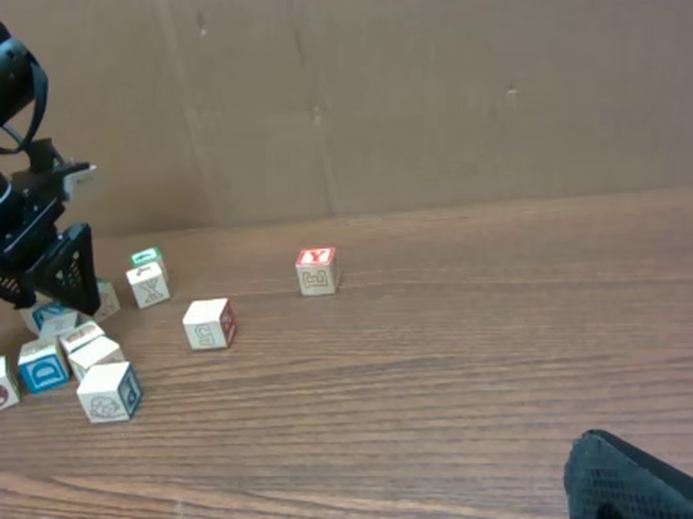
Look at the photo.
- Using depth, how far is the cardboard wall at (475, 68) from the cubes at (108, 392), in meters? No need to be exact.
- They're about 0.43 m apart.
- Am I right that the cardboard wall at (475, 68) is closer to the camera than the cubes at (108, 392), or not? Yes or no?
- No
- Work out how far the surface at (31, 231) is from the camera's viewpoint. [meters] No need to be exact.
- That's 0.41 m.
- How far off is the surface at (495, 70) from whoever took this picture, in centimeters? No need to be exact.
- I'd say 56 cm.
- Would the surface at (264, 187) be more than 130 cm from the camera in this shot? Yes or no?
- No
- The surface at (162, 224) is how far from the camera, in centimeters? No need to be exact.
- Approximately 71 cm.
